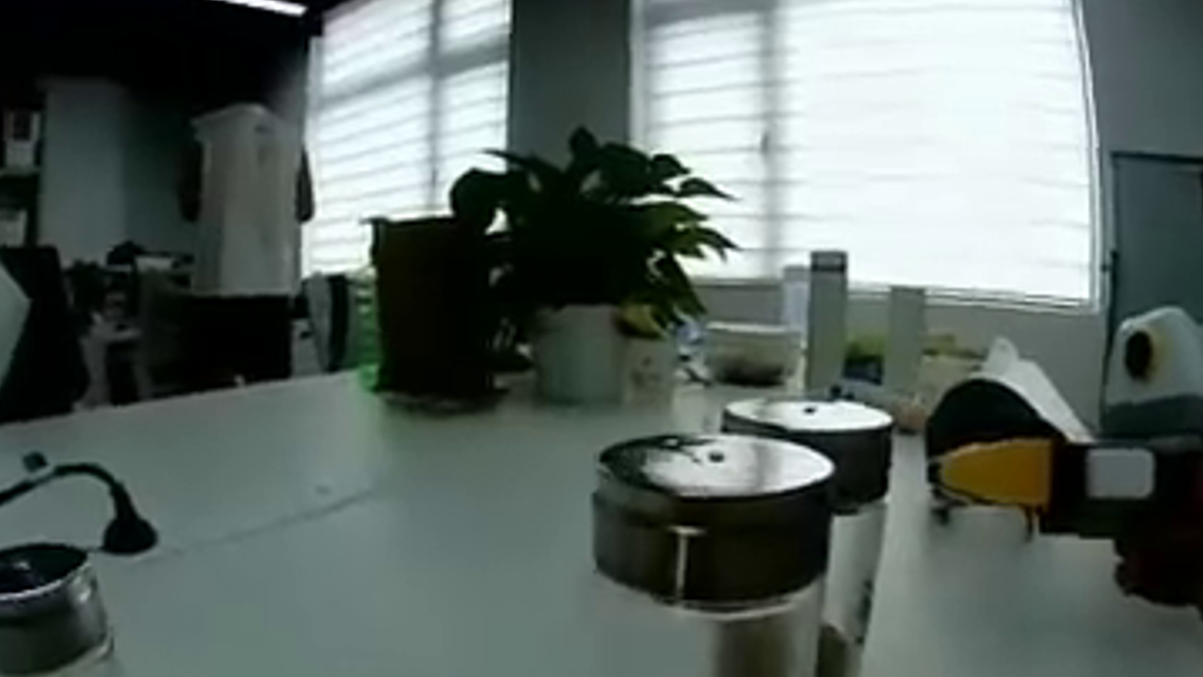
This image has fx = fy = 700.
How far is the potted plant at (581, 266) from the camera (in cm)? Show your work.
Actual size: about 30.8 cm
Edge pixels: (495, 303), (705, 215)
Apparent size = sqrt((705 - 495)^2 + (303 - 215)^2) = 228 px
Depth = focal length * actual size / apparent size = 700 * 30.8 / 228 = 94.6 cm
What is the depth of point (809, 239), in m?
2.38
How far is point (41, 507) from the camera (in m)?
0.44
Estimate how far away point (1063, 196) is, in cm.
178.3
